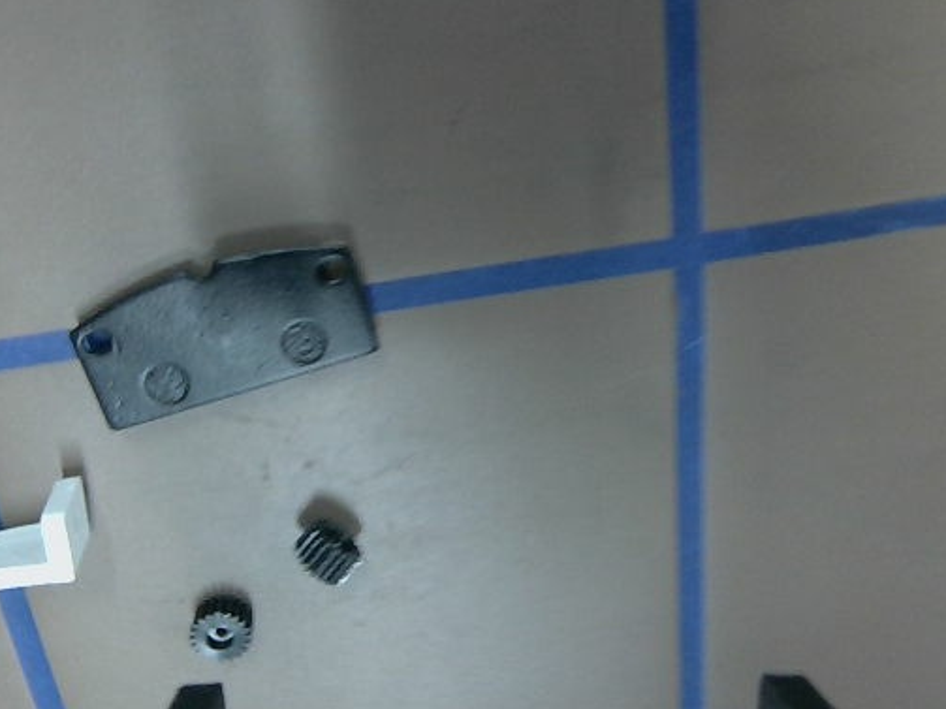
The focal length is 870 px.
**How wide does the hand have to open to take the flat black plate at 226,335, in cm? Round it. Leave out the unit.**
4

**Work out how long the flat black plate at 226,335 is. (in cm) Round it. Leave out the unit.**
9

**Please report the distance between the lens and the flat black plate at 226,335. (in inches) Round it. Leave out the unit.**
11

